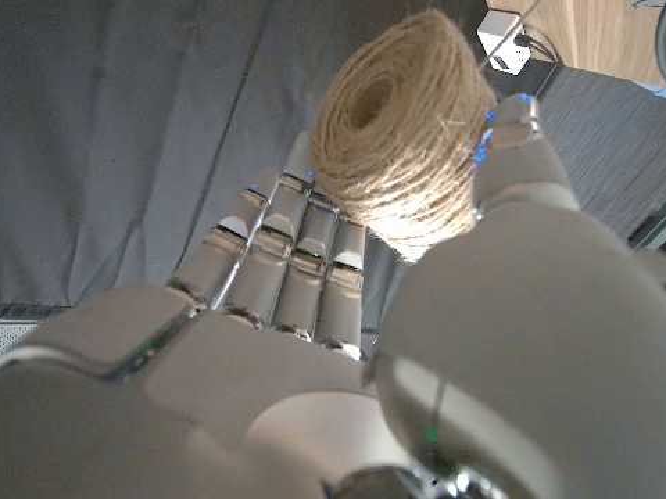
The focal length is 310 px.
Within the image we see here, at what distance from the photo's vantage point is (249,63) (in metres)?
0.461

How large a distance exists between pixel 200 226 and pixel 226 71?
0.246m

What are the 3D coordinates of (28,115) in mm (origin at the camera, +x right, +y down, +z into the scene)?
(-377, -153, 357)

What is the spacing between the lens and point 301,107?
542 mm

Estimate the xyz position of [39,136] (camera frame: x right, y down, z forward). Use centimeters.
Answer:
(-37.8, -13.4, 37.2)

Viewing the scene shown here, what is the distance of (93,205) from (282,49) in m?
0.364

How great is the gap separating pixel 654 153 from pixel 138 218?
2109 millimetres

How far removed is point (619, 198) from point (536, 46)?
1.290 metres

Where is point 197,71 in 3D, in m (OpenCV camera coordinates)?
(-0.193, -0.233, 0.431)

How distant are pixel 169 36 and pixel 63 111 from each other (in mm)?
163

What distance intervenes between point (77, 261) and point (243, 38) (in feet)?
1.367

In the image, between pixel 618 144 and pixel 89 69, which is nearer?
pixel 89 69

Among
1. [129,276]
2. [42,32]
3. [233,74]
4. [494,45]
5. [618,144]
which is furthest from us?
[618,144]

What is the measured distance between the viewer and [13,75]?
334 mm

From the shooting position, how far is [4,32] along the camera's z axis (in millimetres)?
315

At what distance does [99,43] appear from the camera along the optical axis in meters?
0.361

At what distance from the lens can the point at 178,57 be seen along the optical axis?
410 mm

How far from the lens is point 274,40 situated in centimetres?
46.5

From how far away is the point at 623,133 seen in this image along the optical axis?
4.726 feet

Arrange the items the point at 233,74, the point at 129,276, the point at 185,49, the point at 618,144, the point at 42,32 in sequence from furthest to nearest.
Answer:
1. the point at 618,144
2. the point at 129,276
3. the point at 233,74
4. the point at 185,49
5. the point at 42,32

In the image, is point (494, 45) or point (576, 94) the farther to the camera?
point (576, 94)

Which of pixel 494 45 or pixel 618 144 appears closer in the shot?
pixel 494 45

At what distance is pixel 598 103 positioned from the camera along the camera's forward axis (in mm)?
1244
